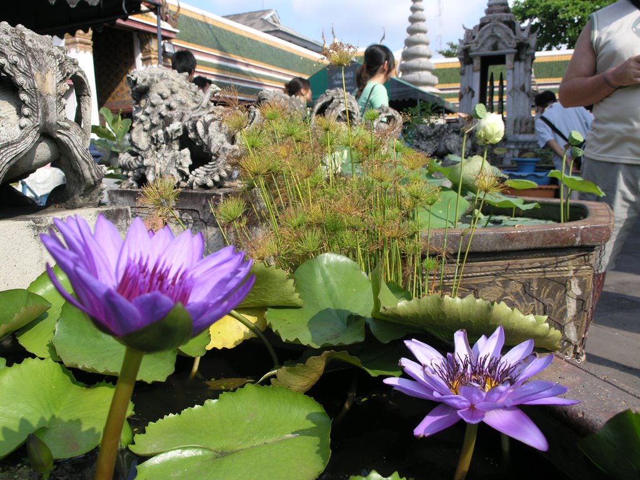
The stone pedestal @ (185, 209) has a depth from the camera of 271cm.
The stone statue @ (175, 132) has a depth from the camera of 288cm.
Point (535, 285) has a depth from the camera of 220cm.
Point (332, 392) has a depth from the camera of 178cm.
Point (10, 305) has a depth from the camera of 177cm.
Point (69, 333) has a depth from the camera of 171cm.
